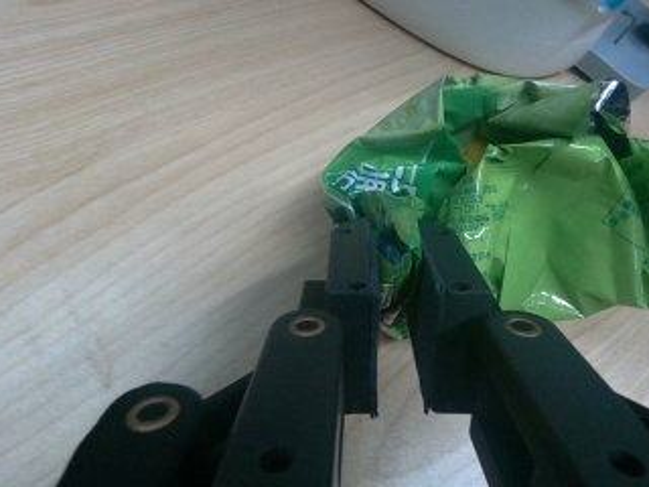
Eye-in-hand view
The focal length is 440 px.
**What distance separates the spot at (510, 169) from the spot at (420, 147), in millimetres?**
25 millimetres

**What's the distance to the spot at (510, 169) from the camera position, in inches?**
4.5 inches

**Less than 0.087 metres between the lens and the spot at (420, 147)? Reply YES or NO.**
NO

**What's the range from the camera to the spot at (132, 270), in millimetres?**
139 millimetres

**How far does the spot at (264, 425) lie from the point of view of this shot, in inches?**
2.1 inches

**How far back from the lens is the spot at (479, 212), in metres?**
0.113 metres

